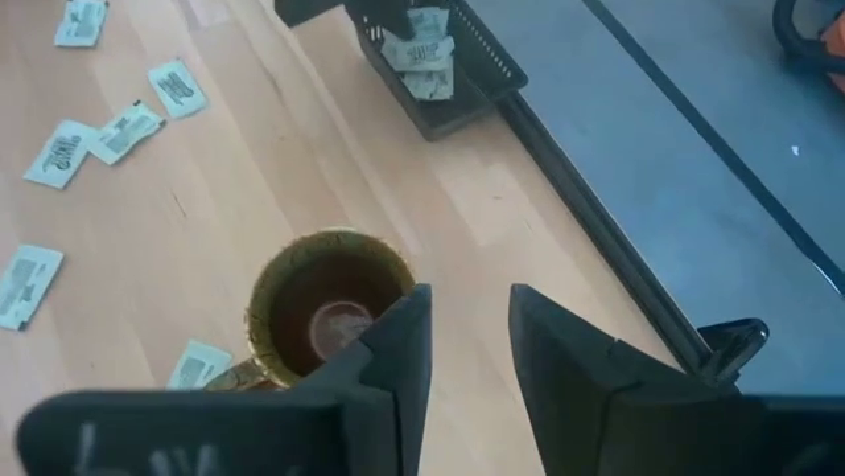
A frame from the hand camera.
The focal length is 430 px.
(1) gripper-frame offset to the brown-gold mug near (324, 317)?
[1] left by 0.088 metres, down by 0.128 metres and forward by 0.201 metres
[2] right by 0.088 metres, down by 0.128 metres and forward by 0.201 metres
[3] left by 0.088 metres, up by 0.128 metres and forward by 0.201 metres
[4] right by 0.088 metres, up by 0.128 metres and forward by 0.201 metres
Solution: 1
